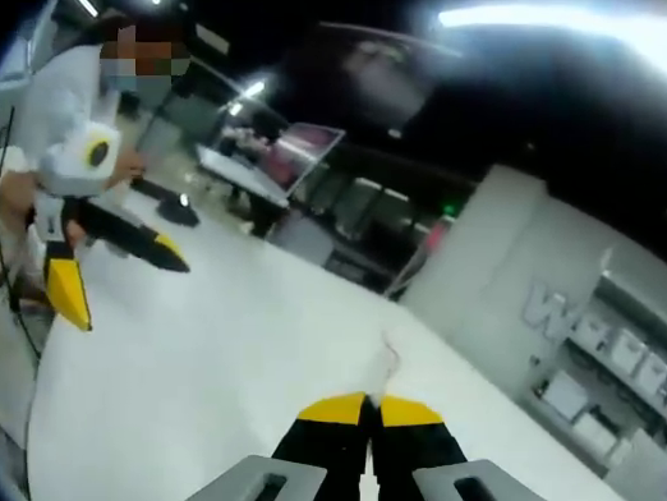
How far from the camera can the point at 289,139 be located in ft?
2.845

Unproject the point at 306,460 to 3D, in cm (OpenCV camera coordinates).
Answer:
(-0.9, 5.8, 5.9)

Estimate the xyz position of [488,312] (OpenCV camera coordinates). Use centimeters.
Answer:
(168.0, 66.4, 254.5)

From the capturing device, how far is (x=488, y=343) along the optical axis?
2407 mm

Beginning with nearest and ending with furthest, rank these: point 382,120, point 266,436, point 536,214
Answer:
point 266,436
point 382,120
point 536,214

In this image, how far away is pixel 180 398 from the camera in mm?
168

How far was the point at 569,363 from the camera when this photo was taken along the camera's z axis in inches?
68.34

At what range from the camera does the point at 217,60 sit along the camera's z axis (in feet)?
10.040

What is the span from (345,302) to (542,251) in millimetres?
2807

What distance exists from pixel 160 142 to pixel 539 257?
16.328 feet

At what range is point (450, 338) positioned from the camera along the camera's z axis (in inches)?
101.40

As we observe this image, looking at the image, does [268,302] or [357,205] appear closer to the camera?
[268,302]

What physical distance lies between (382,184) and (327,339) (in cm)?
398.5

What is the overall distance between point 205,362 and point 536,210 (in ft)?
11.385

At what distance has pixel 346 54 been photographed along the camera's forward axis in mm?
706

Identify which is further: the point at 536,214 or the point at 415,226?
the point at 415,226

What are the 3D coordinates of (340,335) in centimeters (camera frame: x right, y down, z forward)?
(1.2, 16.1, 49.8)

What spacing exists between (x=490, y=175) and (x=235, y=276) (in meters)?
3.378

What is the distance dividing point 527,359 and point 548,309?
581 mm

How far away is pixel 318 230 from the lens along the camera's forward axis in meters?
2.558

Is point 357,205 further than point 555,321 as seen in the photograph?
Yes

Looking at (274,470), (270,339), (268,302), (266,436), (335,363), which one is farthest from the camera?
(268,302)

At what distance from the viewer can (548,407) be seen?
1485 millimetres
